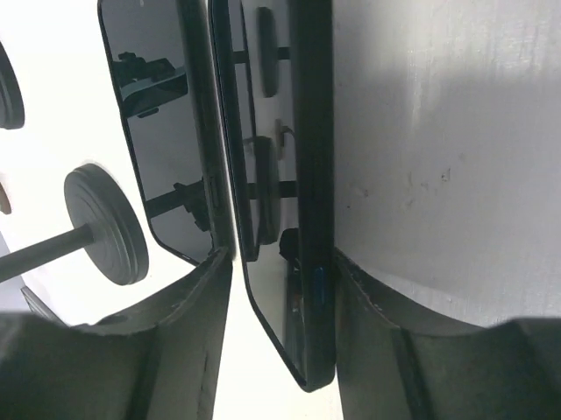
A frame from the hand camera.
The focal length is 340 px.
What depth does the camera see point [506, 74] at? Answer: roughly 9.1 cm
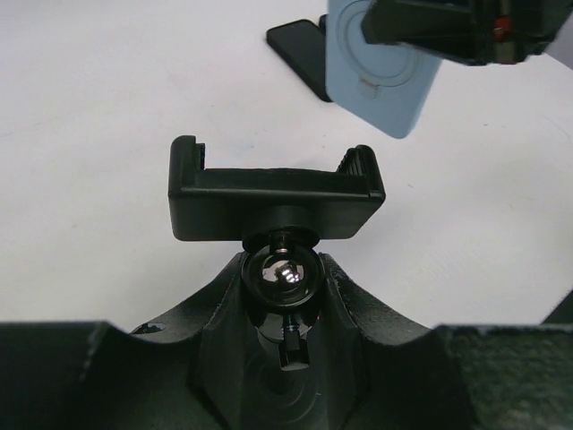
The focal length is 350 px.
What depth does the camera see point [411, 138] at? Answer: roughly 40.7 cm
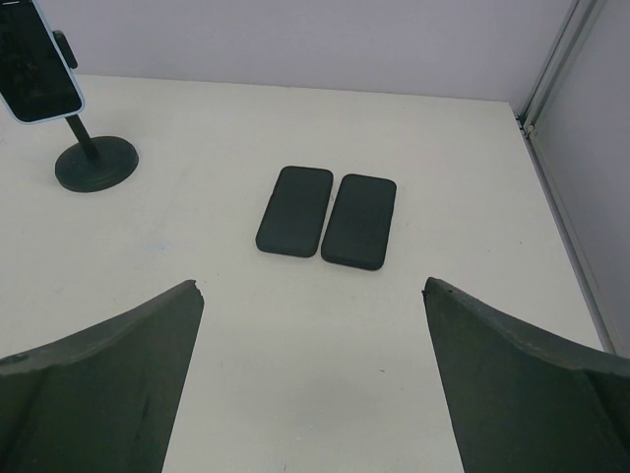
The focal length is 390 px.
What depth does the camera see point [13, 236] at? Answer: roughly 47.5 cm
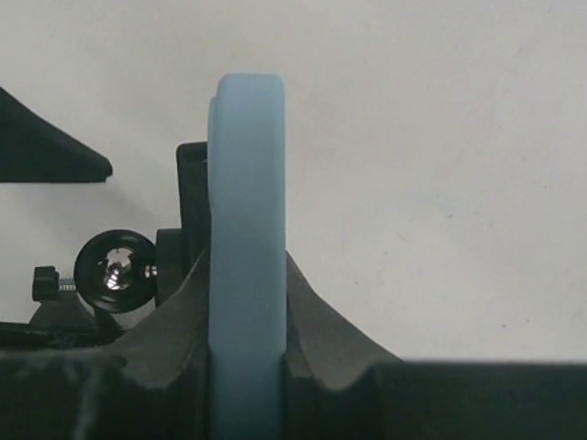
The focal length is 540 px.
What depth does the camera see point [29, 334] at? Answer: roughly 14.4 cm
